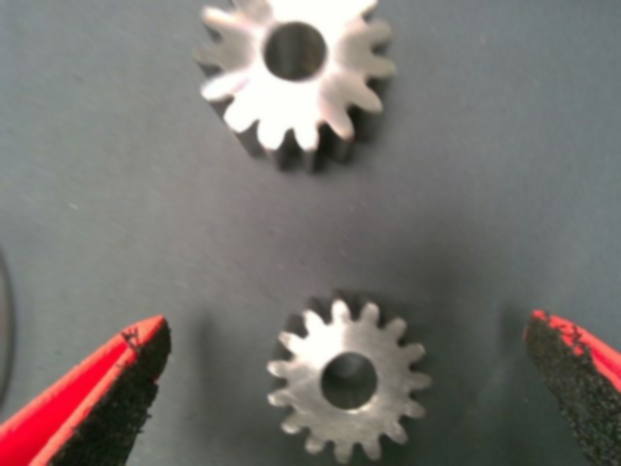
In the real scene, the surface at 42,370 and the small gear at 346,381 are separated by 9.3 cm, point to point.
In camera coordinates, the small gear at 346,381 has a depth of 10.9 cm.
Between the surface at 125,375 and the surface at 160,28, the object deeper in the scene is the surface at 160,28.
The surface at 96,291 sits 11.3 cm from the camera.
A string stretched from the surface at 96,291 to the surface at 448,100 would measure 12.2 cm.
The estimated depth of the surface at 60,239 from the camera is 11.3 cm.
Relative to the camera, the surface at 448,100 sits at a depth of 11.3 cm.
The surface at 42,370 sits 11.3 cm from the camera.
